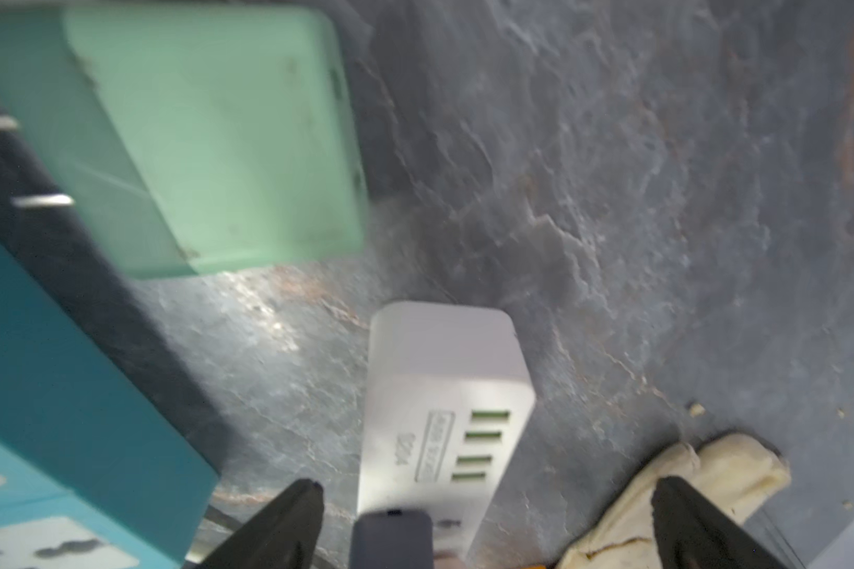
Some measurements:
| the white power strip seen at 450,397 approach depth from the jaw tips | 10 mm |
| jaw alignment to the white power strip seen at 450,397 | 8 mm to the left, 24 mm up |
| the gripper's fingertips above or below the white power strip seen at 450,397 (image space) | below |
